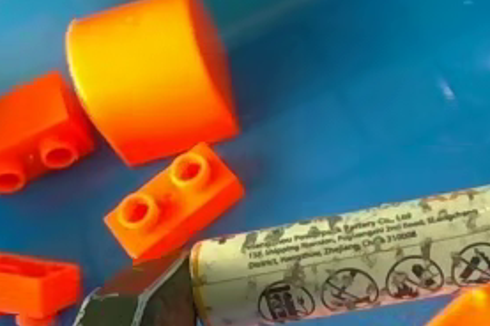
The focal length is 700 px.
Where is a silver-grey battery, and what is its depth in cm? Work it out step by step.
Pixel: (367, 259)
Edge pixels: (359, 210), (376, 304)
Size in the image = √((376 - 359)² + (304 - 210)²) = 96 px
Actual size ≈ 1.3 cm
Distance from the camera = focal length · actual size / size in the image = 700 · 1.3 / 96 = 9.5 cm
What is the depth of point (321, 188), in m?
0.17
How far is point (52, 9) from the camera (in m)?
0.17
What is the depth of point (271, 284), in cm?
9.6
